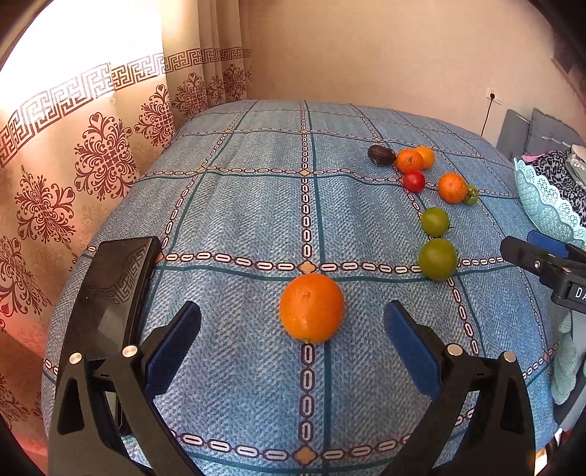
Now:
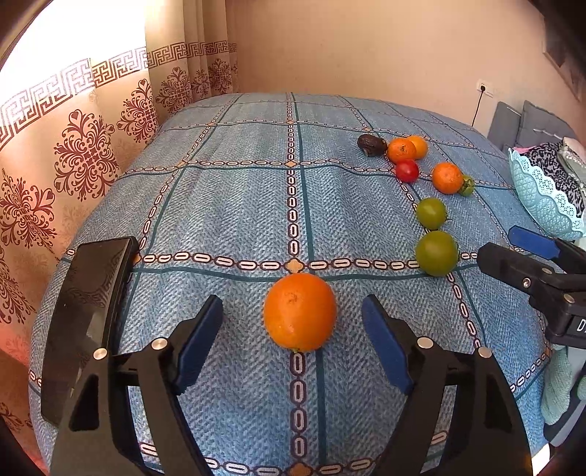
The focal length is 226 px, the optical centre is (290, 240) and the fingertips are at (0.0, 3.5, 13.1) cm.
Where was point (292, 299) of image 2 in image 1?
[305, 296]
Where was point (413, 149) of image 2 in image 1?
[420, 159]
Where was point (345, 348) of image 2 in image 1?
[350, 342]
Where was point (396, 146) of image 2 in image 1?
[404, 157]
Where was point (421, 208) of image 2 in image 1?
[425, 217]
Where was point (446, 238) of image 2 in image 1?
[447, 245]
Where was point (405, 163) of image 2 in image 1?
[412, 173]
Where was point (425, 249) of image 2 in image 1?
[427, 256]
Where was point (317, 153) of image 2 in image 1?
[330, 163]
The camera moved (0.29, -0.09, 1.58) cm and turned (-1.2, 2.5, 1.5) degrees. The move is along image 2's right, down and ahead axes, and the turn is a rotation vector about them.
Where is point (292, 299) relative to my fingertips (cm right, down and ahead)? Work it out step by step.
In image 1: (305, 296)
Lens distortion: small
With the camera's turn undone = (305, 296) rotated by (1.2, -2.5, -1.5) degrees = (296, 291)
Shift in y = 291 − 299 = -8 px, too small to triangulate
Estimated depth ≈ 10.2 cm
Right of the camera = (x − centre x) × depth ÷ focal length = (292 − 290) × 10.2 ÷ 226 = 0.1 cm
Down from the camera = (y − centre y) × depth ÷ focal length = (299 − 240) × 10.2 ÷ 226 = 2.7 cm
Offset = (right, down, depth) − fingertips = (0.1, 2.7, 10.2) − (0.0, 3.5, 13.1) = (0.1, -0.8, -2.9) cm
Between the fingers? maybe
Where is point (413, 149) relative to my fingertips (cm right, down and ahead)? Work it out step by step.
In image 1: (420, 159)
Lens distortion: too large to triangulate
Estimated depth ≈ 23.5 cm
Right of the camera ≈ 15.3 cm
Down from the camera ≈ -11.4 cm
Offset = (right, down, depth) − fingertips = (15.3, -11.4, 23.5) − (0.0, 3.5, 13.1) = (15.3, -14.9, 10.4) cm
Between the fingers? no
